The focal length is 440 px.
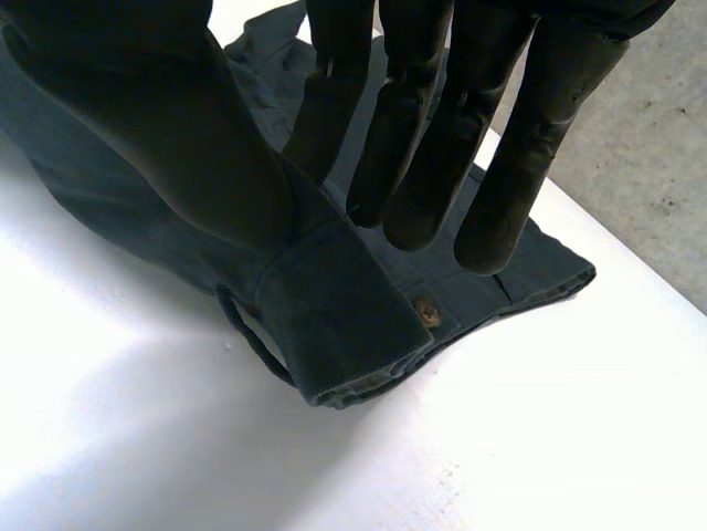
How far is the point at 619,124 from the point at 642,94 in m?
0.04

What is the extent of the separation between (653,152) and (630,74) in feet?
0.36

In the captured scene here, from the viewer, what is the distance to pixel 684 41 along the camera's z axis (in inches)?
21.26

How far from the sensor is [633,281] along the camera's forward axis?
0.53 metres

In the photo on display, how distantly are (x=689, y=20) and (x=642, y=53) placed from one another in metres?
0.05

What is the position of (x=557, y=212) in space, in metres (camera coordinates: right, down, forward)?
(0.283, -0.067, 0.592)

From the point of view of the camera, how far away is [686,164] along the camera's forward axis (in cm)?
56.0

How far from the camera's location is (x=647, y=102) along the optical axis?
1.885 feet

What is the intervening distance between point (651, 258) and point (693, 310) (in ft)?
0.29

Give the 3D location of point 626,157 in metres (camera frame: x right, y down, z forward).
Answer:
(0.387, -0.145, 0.602)

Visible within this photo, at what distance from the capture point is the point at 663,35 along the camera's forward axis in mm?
553

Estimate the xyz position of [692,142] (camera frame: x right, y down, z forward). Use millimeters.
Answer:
(439, -153, 552)

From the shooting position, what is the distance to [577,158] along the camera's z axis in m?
0.65

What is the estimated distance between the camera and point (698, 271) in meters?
0.57

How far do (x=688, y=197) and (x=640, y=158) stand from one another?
78mm

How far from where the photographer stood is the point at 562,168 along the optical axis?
25.96 inches

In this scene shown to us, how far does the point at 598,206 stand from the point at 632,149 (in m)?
0.09

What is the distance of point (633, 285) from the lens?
0.52 meters
